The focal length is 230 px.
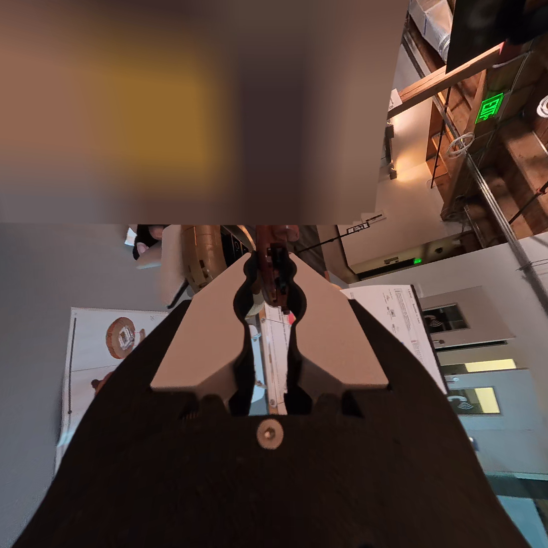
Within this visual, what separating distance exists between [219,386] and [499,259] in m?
5.052

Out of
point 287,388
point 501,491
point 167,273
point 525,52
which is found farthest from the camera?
point 501,491

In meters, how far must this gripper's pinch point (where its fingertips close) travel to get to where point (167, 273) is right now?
0.075

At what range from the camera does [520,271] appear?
11.382 ft

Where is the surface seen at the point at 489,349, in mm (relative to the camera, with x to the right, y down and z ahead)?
(3250, 1136, 3474)

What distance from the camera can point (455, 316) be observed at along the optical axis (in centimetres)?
363.8

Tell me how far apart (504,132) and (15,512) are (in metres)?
5.467

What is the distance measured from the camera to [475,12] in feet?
7.040

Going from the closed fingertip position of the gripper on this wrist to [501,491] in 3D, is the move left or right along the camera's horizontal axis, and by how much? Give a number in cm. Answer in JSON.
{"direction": "right", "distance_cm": 288.3}

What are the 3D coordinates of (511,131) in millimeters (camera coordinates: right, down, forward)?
(3505, -2106, 3396)

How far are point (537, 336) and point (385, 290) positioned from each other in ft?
14.305

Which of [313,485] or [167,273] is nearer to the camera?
[313,485]

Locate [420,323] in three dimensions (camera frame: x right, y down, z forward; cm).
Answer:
(39.7, 13.3, 62.1)

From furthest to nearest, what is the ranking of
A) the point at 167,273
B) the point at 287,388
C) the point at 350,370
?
1. the point at 287,388
2. the point at 167,273
3. the point at 350,370

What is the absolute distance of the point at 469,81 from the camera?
3.813 metres

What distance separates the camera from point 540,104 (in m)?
2.367

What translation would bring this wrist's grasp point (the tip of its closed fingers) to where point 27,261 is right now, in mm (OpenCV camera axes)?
(-363, -6, 187)

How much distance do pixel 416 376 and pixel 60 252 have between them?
0.505 m

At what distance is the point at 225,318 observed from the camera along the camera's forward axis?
0.281ft

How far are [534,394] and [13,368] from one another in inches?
191.64

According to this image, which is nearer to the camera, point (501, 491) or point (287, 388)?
point (287, 388)

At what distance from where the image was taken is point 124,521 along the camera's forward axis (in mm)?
39

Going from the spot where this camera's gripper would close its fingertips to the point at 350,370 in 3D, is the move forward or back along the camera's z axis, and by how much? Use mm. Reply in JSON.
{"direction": "back", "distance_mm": 86}

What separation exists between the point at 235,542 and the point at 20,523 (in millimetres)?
447

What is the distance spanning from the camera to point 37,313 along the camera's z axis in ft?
1.094

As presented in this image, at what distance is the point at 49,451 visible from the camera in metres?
0.305
